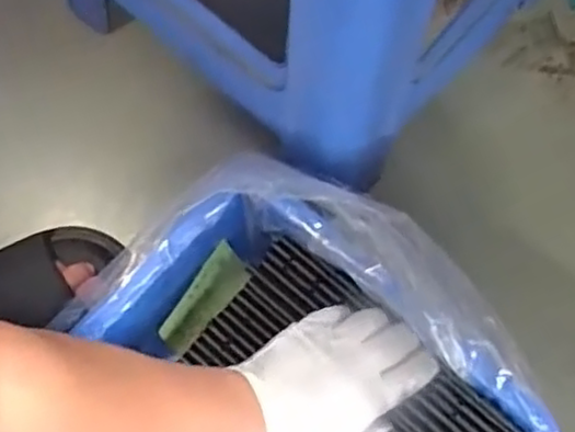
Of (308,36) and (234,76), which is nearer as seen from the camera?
(308,36)

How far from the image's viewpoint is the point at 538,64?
0.73 meters

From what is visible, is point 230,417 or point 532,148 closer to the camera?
point 230,417

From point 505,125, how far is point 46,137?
0.43 m

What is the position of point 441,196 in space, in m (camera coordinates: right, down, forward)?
(0.138, -0.017, 0.687)

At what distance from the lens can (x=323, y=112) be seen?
562mm

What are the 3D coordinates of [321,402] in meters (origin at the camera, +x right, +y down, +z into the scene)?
(0.022, 0.121, 0.494)

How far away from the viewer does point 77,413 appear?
1.085 ft

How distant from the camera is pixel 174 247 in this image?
567 mm

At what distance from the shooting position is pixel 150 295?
1.880 ft

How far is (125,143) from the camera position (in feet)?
2.38

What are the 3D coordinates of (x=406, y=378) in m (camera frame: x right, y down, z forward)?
(0.081, 0.110, 0.521)

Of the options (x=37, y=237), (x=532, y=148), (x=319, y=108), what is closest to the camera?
(x=319, y=108)

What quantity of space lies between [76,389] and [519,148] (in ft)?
1.66

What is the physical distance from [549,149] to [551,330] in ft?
0.55

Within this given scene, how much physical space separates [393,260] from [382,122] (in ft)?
0.36

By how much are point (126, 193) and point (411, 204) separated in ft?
0.86

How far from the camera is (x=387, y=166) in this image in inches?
27.10

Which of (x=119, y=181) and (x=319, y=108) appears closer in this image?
(x=319, y=108)

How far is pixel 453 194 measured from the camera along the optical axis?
27.06 inches

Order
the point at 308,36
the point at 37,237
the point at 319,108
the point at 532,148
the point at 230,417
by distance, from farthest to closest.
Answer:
the point at 532,148, the point at 37,237, the point at 319,108, the point at 308,36, the point at 230,417

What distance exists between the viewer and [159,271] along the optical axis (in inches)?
22.32

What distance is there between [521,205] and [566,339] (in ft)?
0.40
